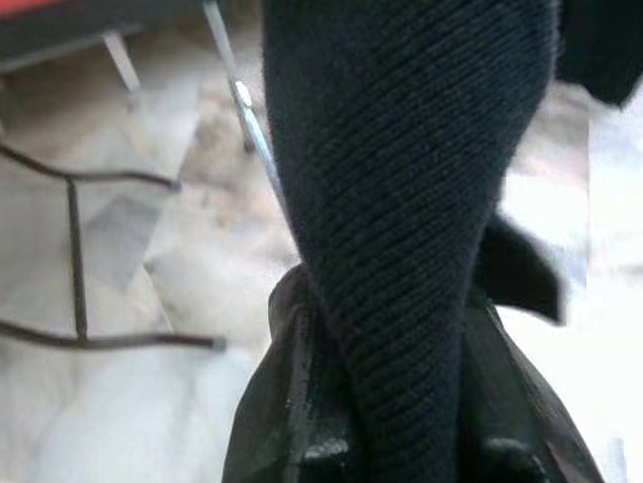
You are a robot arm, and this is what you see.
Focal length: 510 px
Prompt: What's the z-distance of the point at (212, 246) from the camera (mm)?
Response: The z-distance from the camera to the point at (212, 246) is 1068 mm.

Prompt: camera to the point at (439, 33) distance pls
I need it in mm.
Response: From where the picture was taken, the point at (439, 33) is about 54 mm away.

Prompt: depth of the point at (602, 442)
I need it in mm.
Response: From the lens, the point at (602, 442) is about 739 mm away.

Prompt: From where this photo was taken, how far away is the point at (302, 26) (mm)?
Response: Measured from the camera, the point at (302, 26) is 60 mm away.

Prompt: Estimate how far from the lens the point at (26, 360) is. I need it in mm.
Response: Relative to the camera, the point at (26, 360) sits at a depth of 957 mm.

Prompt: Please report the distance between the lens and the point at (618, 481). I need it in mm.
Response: As far as I can tell, the point at (618, 481) is 705 mm from the camera.

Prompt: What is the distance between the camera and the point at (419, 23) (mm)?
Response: The camera sees the point at (419, 23) at a depth of 54 mm.

